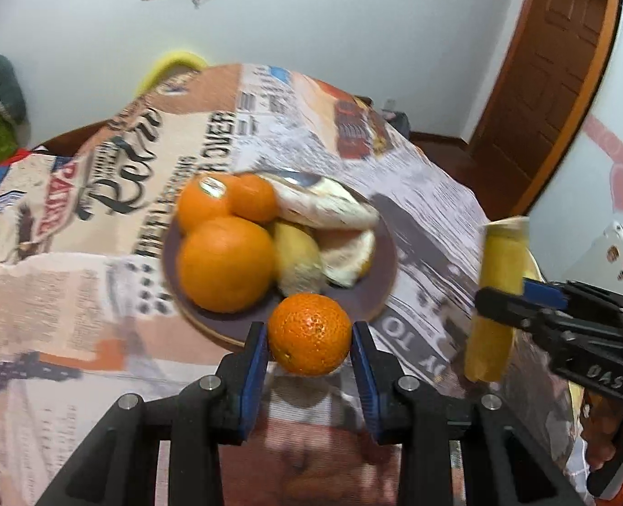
How much is the distance from the large smooth orange at (226, 264) to the surface at (421, 69), in cm? Use a full sentence.
Answer:
As the crow flies, the large smooth orange at (226, 264) to the surface at (421, 69) is 190.8 cm.
Estimate the true distance between the surface at (443, 123) and the small dimpled orange mandarin at (311, 339). I need it in cm. Use a full sentence.
Answer:
distance from the surface at (443, 123) to the small dimpled orange mandarin at (311, 339) is roughly 229.3 cm
Can you measure the surface at (413, 60) to the surface at (173, 291), in cm? Use a full sentence.
Answer:
The direct distance between the surface at (413, 60) and the surface at (173, 291) works out to 186.0 cm.
camera to the round purple plate at (374, 294) distance pls
I need it in cm. Use a full sentence.
Answer:
The depth at the round purple plate at (374, 294) is 20.2 cm.
How far from the camera would you say the small dimpled orange mandarin at (311, 339) is, in cm? Use a full sentence.
Answer:
The small dimpled orange mandarin at (311, 339) has a depth from the camera of 10.4 cm.
what is distance of the newspaper-print cloth at (82, 248) to the camera
I need it in cm. Use a full sentence.
Answer:
Looking through the camera, the newspaper-print cloth at (82, 248) is about 18.5 cm away.
I'd like the distance from the camera to the large smooth orange at (226, 264). I need it in cm. Use a full sentence.
Answer:
Along the camera's viewing axis, the large smooth orange at (226, 264) is 15.2 cm out.
